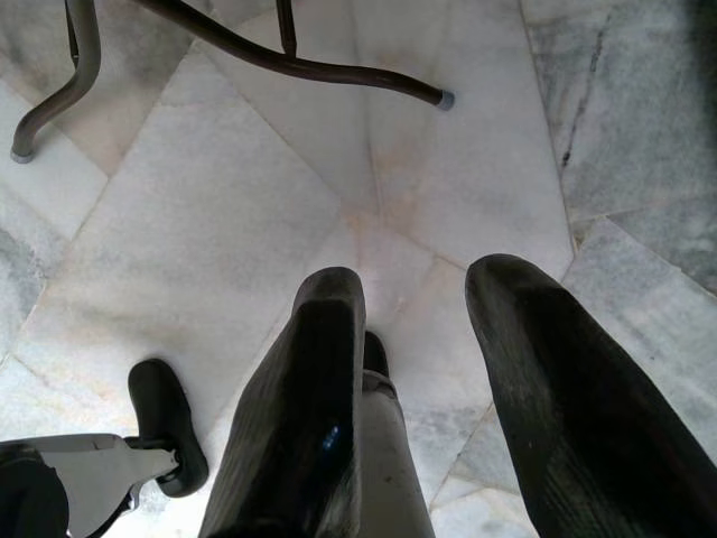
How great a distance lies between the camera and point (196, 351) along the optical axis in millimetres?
645

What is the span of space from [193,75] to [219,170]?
0.147 meters

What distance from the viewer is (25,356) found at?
0.656 m

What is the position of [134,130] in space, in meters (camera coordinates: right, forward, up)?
(-0.333, 0.661, 0.194)

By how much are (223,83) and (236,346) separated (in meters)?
0.383

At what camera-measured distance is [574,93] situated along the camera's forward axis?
2.124 ft

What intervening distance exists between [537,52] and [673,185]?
27.2 cm

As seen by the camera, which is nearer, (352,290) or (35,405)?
(352,290)

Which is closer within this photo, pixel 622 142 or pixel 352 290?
pixel 352 290

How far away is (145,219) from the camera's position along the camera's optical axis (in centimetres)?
65.5

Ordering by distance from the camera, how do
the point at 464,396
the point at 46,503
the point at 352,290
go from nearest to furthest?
1. the point at 352,290
2. the point at 46,503
3. the point at 464,396

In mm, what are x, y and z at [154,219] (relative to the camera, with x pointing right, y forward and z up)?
(-301, 654, 63)

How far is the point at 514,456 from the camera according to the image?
0.268ft

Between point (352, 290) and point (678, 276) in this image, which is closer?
point (352, 290)

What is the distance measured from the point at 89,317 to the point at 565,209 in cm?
70.4

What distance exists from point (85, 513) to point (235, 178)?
1.432ft

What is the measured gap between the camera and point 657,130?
642 millimetres

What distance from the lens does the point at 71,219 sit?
661mm

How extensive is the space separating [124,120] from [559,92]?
2.085 feet

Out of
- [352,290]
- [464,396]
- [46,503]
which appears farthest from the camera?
[464,396]

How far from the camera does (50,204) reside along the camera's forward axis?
0.664 metres

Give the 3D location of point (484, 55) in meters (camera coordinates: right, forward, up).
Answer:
(0.179, 0.652, 0.299)

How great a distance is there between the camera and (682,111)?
64.2 cm
